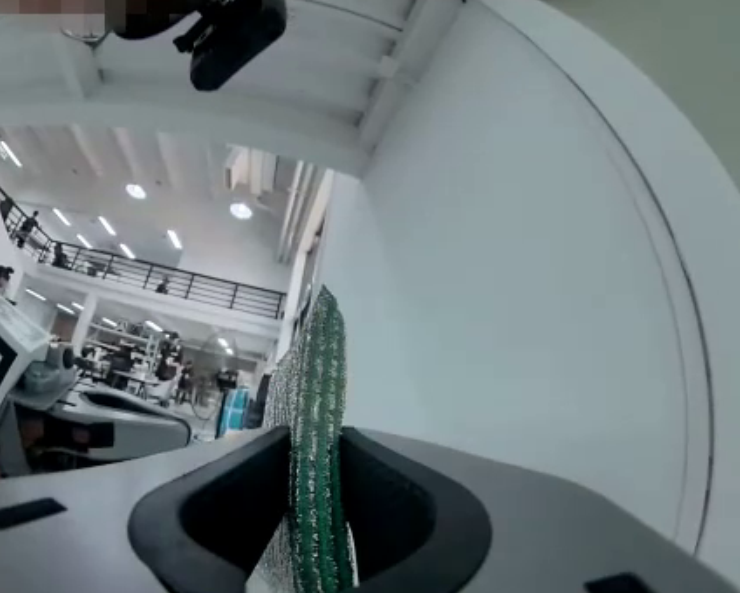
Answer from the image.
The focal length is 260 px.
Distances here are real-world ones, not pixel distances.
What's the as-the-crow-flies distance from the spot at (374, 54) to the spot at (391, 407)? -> Around 163.5 cm.
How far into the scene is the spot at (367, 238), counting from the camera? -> Around 135.4 cm.
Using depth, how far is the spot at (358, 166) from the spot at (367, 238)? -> Around 53.8 cm.
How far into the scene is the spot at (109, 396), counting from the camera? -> Around 15.6 cm.
